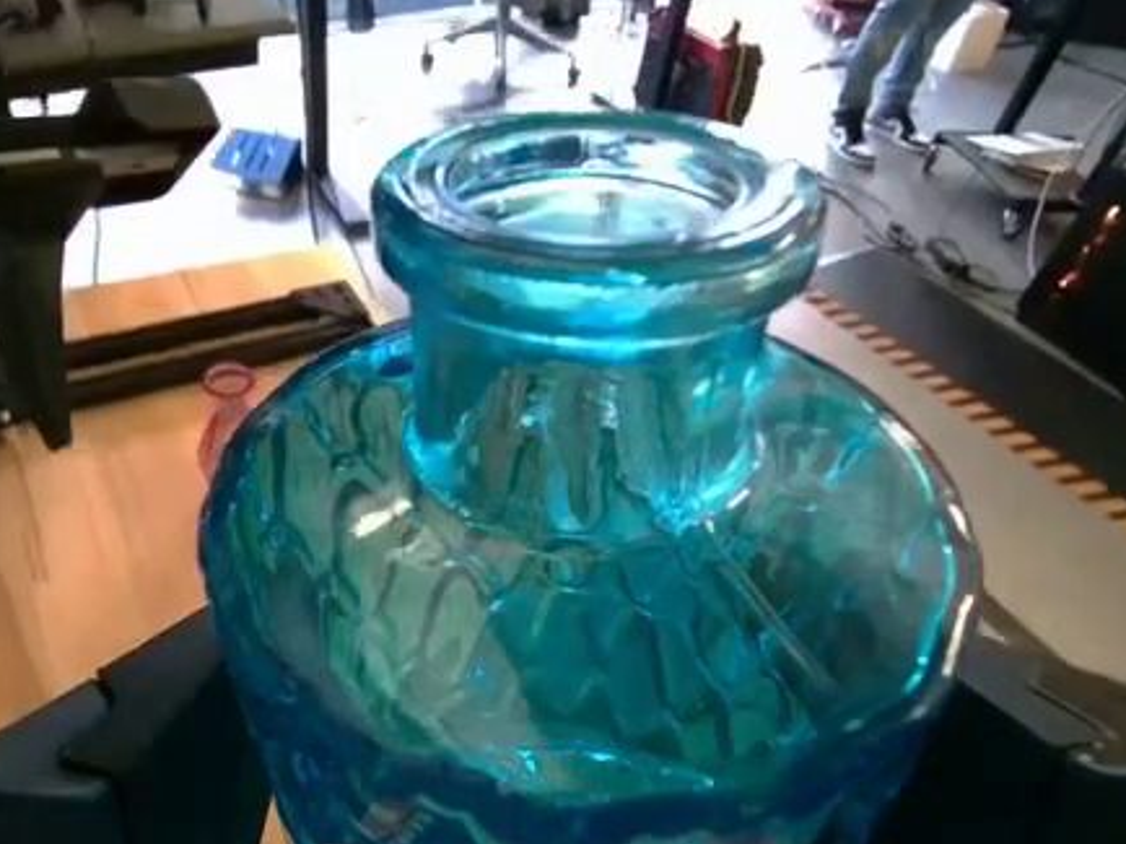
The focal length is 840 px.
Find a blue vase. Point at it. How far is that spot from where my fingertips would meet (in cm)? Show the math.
Where the fingertips would meet: pixel (542, 602), depth ≈ 10.9 cm
Blue vase: pixel (590, 562), depth ≈ 6.8 cm
Ahead = object depth - fingertip depth = 6.8 - 10.9 = -4.1 cm
Right of the fingertips ≈ 0.0 cm
Down from the fingertips ≈ -1.0 cm
Straight-line distance = √(ahead² + right² + down²) = √((-4.1)² + 0.0² + (-1.0)²) = 4.2 cm
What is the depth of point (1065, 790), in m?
0.06
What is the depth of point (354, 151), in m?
2.96
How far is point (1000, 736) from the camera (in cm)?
6.8
